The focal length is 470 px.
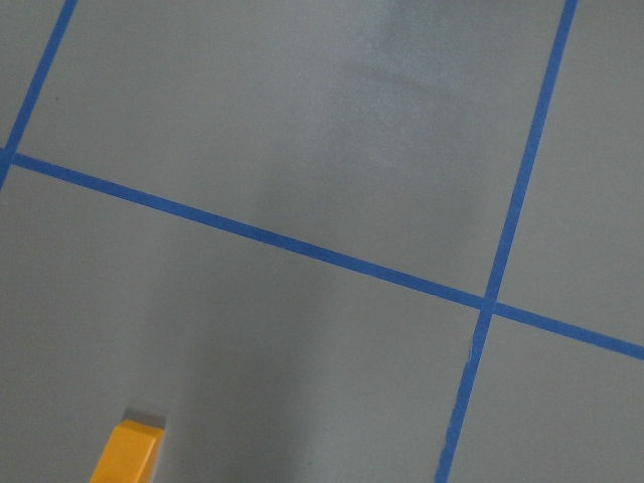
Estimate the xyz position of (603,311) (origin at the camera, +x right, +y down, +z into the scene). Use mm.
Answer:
(219, 56, 363)

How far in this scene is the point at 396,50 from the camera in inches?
15.12

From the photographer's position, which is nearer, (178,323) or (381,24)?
(178,323)

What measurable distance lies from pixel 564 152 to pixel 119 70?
14.49 inches

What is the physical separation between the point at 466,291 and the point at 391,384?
9.3cm

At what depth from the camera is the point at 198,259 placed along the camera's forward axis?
365mm

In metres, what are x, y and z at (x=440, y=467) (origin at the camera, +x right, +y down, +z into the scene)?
(0.088, 0.171, 0.350)

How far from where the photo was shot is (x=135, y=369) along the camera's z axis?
1.167ft

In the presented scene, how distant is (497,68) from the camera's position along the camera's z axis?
1.258 feet

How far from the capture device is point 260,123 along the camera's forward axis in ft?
1.236

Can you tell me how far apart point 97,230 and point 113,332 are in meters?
0.081

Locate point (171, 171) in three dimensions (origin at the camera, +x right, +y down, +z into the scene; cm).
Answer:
(-12.1, -5.5, 37.2)

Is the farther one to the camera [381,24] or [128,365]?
[381,24]

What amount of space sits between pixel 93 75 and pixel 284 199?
188 millimetres

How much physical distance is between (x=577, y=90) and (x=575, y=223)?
111 millimetres

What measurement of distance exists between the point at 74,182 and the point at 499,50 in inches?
14.24

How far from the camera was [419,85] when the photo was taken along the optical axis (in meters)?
0.381

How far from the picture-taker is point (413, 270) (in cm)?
36.5

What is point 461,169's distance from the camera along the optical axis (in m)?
0.374

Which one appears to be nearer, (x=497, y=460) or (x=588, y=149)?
(x=497, y=460)

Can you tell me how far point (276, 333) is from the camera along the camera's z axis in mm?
360
